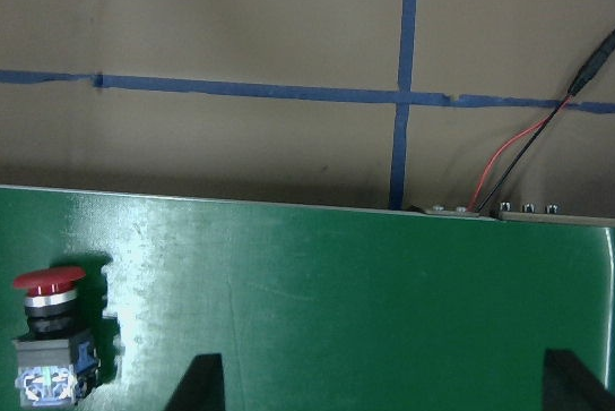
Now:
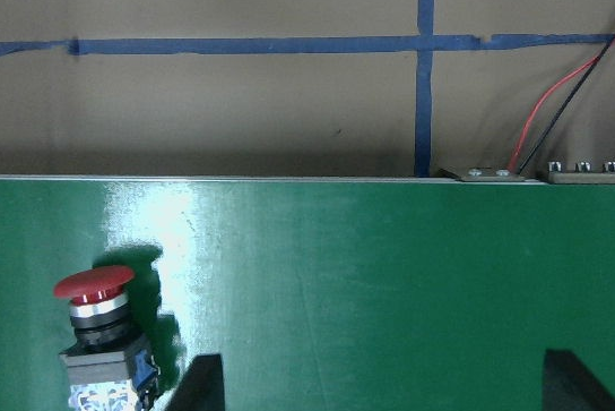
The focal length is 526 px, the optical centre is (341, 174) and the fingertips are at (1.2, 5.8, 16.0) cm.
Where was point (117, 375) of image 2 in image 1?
[60, 360]
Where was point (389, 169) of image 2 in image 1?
[366, 202]
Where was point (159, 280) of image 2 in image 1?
[107, 283]
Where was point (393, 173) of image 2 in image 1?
[367, 206]
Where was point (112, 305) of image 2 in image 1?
[63, 298]
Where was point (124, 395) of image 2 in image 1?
[65, 379]
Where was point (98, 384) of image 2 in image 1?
[44, 367]
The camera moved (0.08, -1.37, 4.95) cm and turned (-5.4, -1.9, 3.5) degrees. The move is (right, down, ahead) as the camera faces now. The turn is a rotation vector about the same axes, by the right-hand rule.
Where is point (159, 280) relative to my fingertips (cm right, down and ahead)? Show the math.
In image 1: (107, 283)
Lens distortion: small
Corrected for the turn = (107, 283) rotated by (5.4, 1.9, -3.5) degrees = (136, 244)
Disparity in y = 244 - 280 = -36 px
Pixels from centre = 244 - 174 = 70 px
Depth = (focal length · move down - pixels from centre · move ahead) / disparity = (526 · (-1.37) - 70 · 4.95) / (-36) = (-720.62 - 346.5) / (-36) = -1067.12 / (-36) = 29.6 cm
Right of the camera = (x - centre x) · depth / focal length = (159 - 341) · 29.6 / 526 = -10.2 cm
Down from the camera = (y - centre y) · depth / focal length = (280 - 174) · 29.6 / 526 = 6.0 cm
From the fingertips = (right, down, depth) - fingertips = (-10.2, 6.0, 29.6) - (1.2, 5.8, 16.0) = (-11.4, 0.2, 13.6) cm
Between the fingers? no
